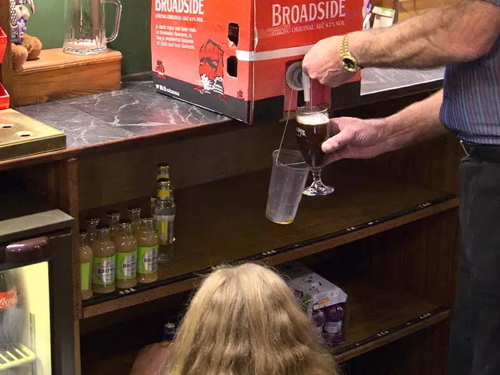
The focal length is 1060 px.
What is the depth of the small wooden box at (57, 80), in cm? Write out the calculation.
Edges: (6, 83), (121, 64)
True size ≈ 31.2 cm
Size in pixels = sqrt((121 - 6)^2 + (83 - 64)^2) = 117 px
Depth = focal length * true size / size in pixels = 1060 * 31.2 / 117 = 282.7 cm
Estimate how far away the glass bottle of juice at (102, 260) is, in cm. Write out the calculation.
Edges: (104, 227), (104, 294)
True size ≈ 16.6 cm
Size in pixels = 294 - 227 = 67 px
Depth = focal length * true size / size in pixels = 1060 * 16.6 / 67 = 262.6 cm
